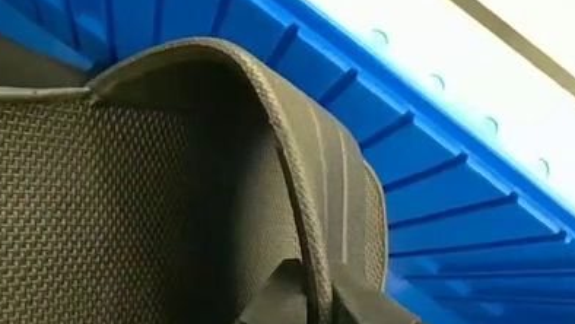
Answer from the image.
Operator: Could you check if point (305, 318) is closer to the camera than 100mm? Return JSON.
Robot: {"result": true}
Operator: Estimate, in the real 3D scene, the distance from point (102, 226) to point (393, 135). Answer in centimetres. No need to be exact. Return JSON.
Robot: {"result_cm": 15}
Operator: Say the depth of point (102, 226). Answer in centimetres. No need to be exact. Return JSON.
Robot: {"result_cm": 14}
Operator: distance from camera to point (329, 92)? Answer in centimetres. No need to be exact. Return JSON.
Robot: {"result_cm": 24}
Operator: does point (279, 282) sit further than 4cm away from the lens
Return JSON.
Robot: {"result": true}
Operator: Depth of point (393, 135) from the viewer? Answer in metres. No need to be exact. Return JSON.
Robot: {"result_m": 0.24}
